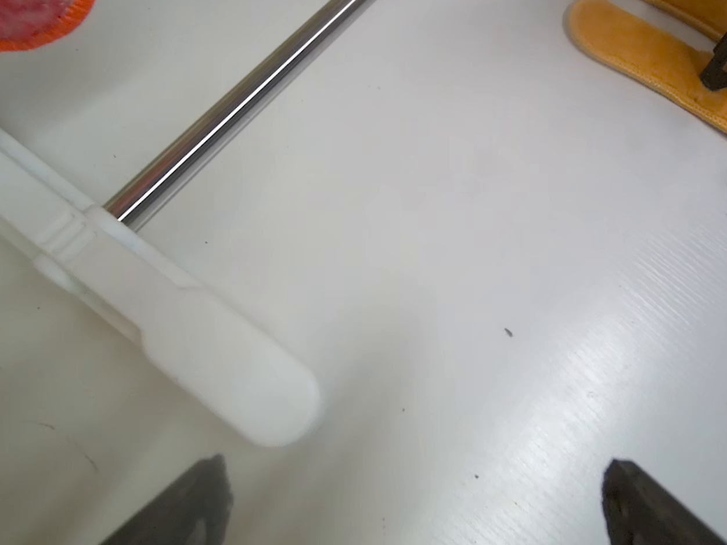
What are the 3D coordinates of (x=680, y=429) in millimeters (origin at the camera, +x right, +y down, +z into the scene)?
(174, 81, 193)

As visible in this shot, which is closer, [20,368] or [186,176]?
[20,368]

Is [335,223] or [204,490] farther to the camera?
[335,223]

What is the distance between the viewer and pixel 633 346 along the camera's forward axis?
0.206 meters

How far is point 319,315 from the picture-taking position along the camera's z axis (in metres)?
0.206

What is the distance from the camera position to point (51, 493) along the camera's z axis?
0.595 feet

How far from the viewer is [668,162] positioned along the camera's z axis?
0.803 feet

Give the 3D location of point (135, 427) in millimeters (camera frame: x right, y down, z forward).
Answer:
(-99, 64, 189)

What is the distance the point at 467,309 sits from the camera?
0.210 m

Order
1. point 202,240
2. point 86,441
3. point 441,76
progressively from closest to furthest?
point 86,441, point 202,240, point 441,76

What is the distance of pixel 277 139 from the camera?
0.237m

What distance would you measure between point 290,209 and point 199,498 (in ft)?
0.507

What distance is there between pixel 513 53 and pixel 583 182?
0.348 ft

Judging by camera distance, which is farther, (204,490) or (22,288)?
(22,288)

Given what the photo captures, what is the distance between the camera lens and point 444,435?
19.0 cm

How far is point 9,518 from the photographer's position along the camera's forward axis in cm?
17.9

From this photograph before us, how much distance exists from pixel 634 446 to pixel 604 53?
0.841 feet

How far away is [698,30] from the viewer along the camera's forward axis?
0.286 metres

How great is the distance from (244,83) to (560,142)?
0.206 metres

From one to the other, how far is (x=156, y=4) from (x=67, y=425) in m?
0.233

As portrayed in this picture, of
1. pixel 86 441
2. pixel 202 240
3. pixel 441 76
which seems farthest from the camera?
pixel 441 76

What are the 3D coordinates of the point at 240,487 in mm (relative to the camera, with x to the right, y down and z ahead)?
(-52, 88, 183)
